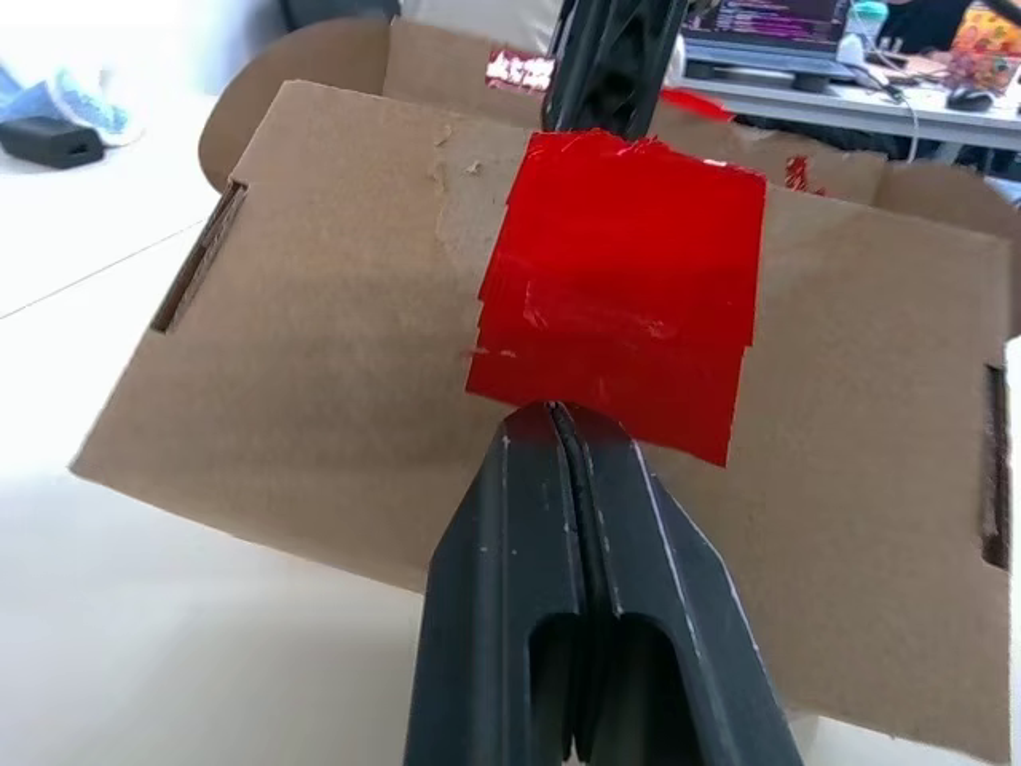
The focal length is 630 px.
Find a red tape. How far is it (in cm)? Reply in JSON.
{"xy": [621, 288], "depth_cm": 10.6}
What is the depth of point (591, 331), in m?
0.104
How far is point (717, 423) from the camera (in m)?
0.102
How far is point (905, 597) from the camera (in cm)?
9.5
